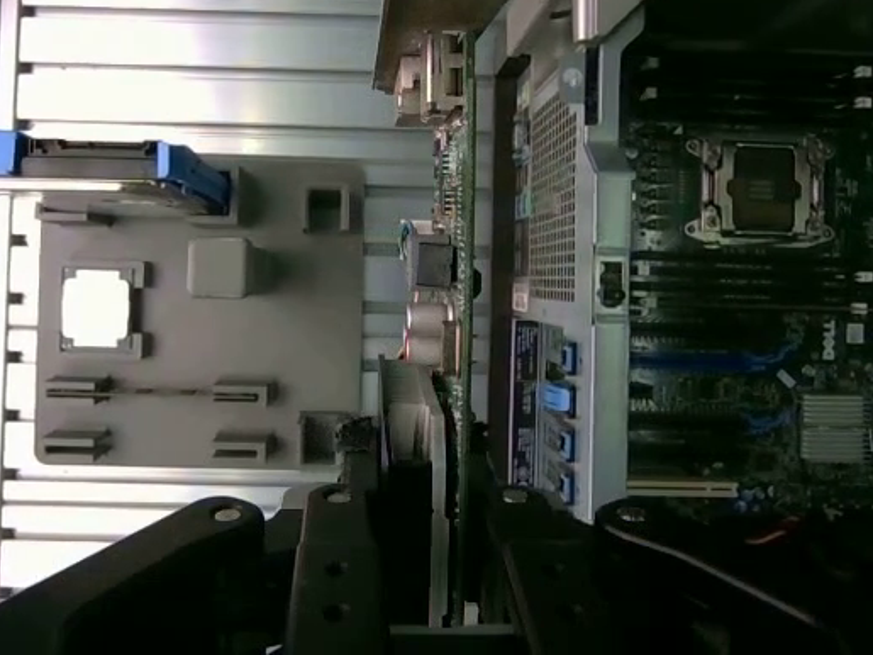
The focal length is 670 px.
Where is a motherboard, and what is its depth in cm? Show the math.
Location: (775, 257)
Edge pixels: (772, 55), (772, 509)
Size in the image = 509 − 55 = 454 px
Real size ≈ 30.5 cm
Distance from the camera = focal length × real size ÷ size in the image = 670 × 30.5 ÷ 454 = 45.0 cm
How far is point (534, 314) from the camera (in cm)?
39.1
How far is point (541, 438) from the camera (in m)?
0.437
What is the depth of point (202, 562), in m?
0.092
